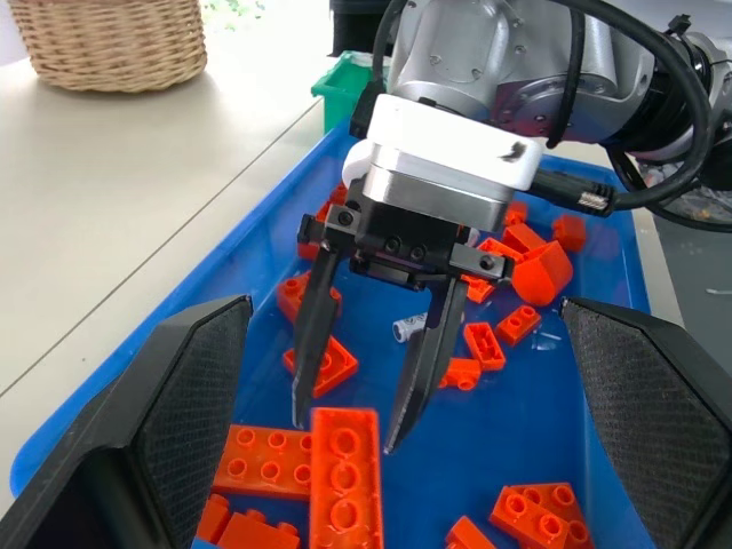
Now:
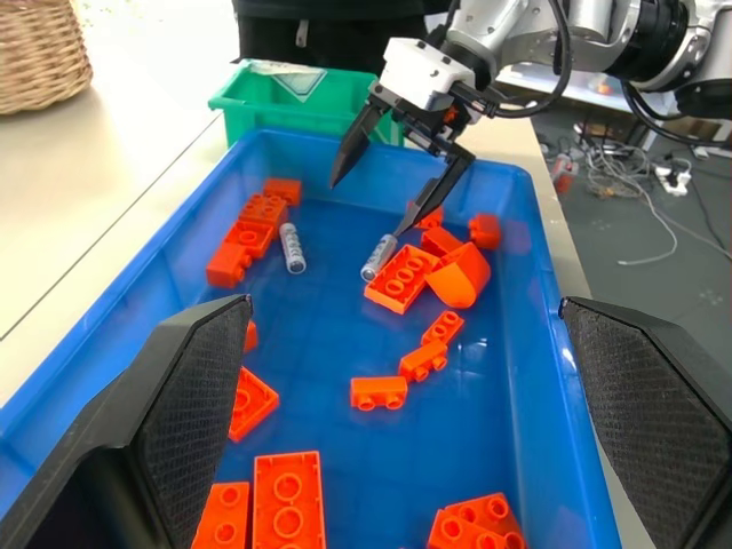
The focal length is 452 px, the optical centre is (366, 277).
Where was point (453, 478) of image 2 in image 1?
[519, 462]
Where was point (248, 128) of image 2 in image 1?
[345, 115]
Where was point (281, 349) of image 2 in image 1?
[362, 321]
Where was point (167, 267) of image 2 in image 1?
[267, 233]
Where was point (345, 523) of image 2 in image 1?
[411, 486]
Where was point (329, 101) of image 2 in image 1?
hidden
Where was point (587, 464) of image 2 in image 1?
hidden
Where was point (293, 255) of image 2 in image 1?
hidden
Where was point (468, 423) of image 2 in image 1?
[538, 414]
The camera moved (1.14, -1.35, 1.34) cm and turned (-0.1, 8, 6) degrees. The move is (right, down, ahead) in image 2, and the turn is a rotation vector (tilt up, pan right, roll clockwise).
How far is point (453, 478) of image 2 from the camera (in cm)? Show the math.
Same point in image 1: (519, 462)
Lens distortion: small
Corrected for the turn = (519, 462) rotated by (0.1, -8, -6) degrees = (469, 441)
Shift in y = 441 − 478 = -37 px
Pixels from centre = 441 − 277 = 164 px
Depth = (focal length × move down − pixels from centre × move ahead) ÷ shift = (452 × (-1.35) − 164 × 1.34) ÷ (-37) = (-610.2 − 219.76) ÷ (-37) = -829.96 ÷ (-37) = 22.4 cm
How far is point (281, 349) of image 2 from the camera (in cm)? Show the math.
Same point in image 1: (362, 321)
Lens distortion: small
Corrected for the turn = (362, 321) rotated by (0.1, -8, -6) degrees = (303, 324)
Shift in y = 324 − 349 = -25 px
Pixels from centre = 324 − 277 = 47 px
Depth = (focal length × move down − pixels from centre × move ahead) ÷ shift = (452 × (-1.35) − 47 × 1.34) ÷ (-25) = (-610.2 − 62.98) ÷ (-25) = -673.18 ÷ (-25) = 26.9 cm
